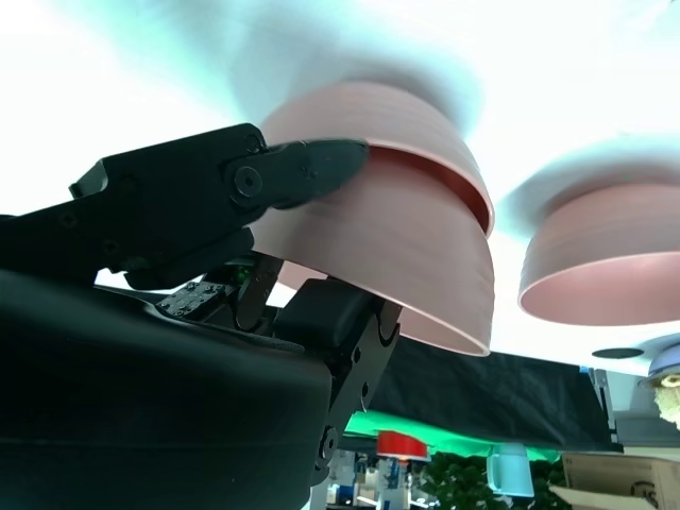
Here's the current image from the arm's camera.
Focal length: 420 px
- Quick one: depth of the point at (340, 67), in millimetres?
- 193 millimetres.
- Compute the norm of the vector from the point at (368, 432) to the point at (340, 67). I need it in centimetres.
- 72.5 centimetres.
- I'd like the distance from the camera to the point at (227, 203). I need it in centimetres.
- 9.1 centimetres.
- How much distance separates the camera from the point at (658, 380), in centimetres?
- 51.7 centimetres.
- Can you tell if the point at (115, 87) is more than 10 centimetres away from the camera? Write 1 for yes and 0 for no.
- 1
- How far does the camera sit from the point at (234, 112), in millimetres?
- 222 millimetres.
